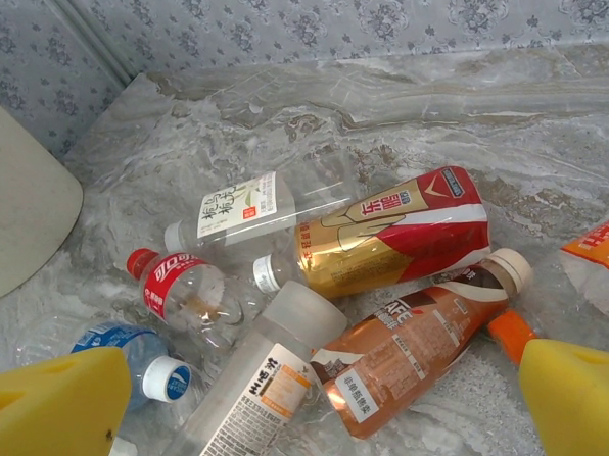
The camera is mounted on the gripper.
### If the arms must not cross, with one working from the image's left and the other from its right, which object goes to the right arm, the orange cap at (510, 331) or the brown bottle at (385, 361)?
the orange cap

### If the orange cap at (510, 331) were shoved sideways into the brown bottle at (385, 361), which side of the orange cap at (510, 331) would take the hit, left or right, as the camera sees it?
left

